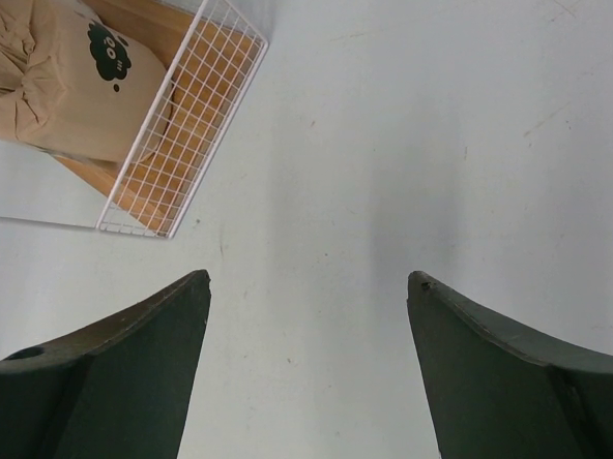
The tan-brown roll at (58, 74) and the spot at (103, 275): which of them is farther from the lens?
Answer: That's the spot at (103, 275).
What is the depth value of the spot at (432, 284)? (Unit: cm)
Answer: The spot at (432, 284) sits about 12.3 cm away.
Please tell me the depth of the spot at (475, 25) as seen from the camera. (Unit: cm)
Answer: Around 26.8 cm.
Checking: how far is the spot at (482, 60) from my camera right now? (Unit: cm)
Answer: The depth is 26.4 cm.
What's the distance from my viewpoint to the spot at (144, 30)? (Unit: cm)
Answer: I'd estimate 37.5 cm.
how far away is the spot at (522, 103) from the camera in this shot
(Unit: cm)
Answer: The depth is 25.2 cm.
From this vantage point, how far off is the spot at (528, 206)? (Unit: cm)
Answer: The camera is 24.6 cm from the spot at (528, 206).
